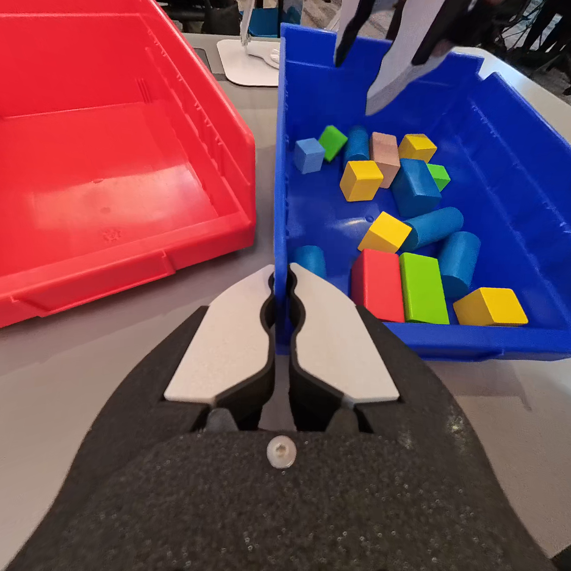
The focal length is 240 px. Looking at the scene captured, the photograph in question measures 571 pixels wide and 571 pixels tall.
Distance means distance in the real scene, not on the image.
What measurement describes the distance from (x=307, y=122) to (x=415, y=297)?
24.5 cm

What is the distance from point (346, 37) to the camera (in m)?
0.204

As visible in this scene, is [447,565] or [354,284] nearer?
[447,565]

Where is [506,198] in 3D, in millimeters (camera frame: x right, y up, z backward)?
(194, 76, -210)

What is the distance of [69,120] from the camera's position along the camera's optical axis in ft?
0.903

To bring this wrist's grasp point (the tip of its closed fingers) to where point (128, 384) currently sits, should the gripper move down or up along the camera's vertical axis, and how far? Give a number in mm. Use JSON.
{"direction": "down", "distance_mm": 37}

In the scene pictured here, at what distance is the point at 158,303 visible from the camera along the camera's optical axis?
187 millimetres

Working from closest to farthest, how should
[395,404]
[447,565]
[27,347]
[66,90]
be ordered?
[447,565]
[395,404]
[27,347]
[66,90]

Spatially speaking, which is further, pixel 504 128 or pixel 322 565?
pixel 504 128

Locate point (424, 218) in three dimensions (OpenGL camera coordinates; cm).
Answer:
(12.7, 6.1, -22.0)

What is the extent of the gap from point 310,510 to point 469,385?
20.1 cm

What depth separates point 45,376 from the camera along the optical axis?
6.07 inches

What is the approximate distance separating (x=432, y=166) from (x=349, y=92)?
0.405ft

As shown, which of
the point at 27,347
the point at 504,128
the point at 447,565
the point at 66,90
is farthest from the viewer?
the point at 66,90

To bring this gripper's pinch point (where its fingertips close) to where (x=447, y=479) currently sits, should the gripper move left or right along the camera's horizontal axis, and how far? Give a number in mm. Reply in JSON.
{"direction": "right", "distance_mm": 34}

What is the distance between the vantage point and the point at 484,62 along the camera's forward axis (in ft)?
1.810

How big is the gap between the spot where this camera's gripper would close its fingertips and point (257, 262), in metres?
0.078

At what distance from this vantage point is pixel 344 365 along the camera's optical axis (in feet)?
0.235

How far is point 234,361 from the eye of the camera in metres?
0.073

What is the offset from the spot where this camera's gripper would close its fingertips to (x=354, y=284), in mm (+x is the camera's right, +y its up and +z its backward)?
(59, -9, -58)

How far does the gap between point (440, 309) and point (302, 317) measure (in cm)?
13.3

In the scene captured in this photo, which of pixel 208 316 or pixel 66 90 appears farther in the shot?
pixel 66 90

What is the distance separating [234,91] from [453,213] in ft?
1.150

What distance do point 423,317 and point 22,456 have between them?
0.257 m

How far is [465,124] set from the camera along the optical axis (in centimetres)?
25.4

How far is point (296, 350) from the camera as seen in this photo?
7.5 centimetres

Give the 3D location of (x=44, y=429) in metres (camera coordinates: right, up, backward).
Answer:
(-0.142, -0.085, -0.141)
